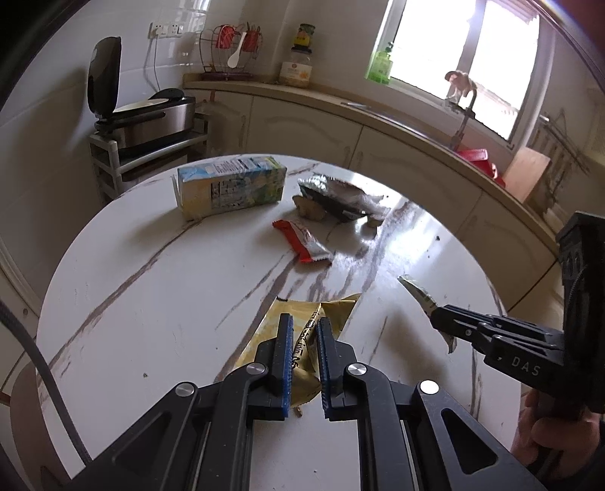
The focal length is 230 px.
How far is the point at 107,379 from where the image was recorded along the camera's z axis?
12.6cm

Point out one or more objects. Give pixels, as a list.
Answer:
- window (465, 49)

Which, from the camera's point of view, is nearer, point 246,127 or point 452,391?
point 452,391

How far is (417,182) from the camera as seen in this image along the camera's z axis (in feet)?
2.281

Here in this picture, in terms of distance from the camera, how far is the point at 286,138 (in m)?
0.813

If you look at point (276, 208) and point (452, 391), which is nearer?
point (452, 391)

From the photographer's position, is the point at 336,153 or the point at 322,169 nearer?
the point at 322,169

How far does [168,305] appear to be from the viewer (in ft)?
0.620

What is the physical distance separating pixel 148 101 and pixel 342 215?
91.9 cm

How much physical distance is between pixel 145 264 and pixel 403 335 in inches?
10.67

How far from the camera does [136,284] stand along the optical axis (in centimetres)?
19.3

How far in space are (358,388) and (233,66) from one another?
1.320 m

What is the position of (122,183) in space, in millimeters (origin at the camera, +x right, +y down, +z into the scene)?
(-614, -283, 634)

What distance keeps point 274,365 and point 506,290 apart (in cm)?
104.1

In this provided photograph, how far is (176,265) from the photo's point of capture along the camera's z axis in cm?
22.0

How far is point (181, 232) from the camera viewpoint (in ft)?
0.831

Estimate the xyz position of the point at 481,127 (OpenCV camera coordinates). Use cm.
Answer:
(95.9, -73.1, 85.6)

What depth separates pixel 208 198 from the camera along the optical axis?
0.270m
